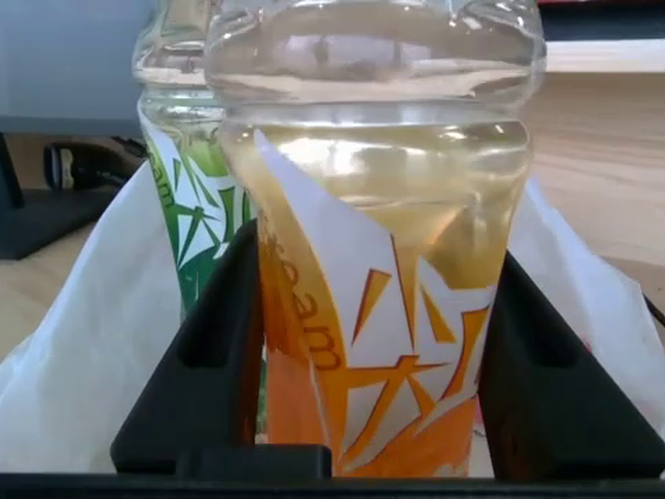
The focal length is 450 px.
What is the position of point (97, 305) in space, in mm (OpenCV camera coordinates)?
(-93, 22, 180)

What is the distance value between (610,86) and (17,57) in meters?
0.53

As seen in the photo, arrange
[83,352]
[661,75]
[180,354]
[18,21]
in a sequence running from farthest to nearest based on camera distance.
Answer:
[18,21] > [661,75] > [83,352] > [180,354]

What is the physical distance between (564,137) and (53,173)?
2.034ft

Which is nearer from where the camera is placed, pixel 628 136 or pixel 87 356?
pixel 87 356

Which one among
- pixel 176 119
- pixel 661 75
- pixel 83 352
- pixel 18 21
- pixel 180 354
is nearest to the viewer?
pixel 180 354

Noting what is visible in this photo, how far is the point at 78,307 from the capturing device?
17.2 centimetres

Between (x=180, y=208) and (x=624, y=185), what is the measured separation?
384mm

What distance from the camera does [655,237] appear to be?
0.39m

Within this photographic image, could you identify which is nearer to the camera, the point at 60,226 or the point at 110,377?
the point at 110,377

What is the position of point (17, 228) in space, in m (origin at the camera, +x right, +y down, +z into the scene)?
(-0.319, -0.022, 0.455)

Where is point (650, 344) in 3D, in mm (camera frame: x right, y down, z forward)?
(126, 37, 179)

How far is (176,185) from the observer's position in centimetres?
15.7

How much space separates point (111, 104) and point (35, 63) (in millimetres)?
83

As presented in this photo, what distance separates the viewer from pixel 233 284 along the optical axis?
0.326ft

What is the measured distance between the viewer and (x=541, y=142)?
0.41 meters

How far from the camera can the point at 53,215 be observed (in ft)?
1.60

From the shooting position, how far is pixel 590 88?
14.73 inches

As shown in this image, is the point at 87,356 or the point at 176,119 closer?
the point at 176,119

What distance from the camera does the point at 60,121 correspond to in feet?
1.41

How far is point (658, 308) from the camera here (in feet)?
1.08

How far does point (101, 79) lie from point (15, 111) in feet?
0.32

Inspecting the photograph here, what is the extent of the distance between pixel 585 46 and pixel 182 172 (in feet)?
0.90
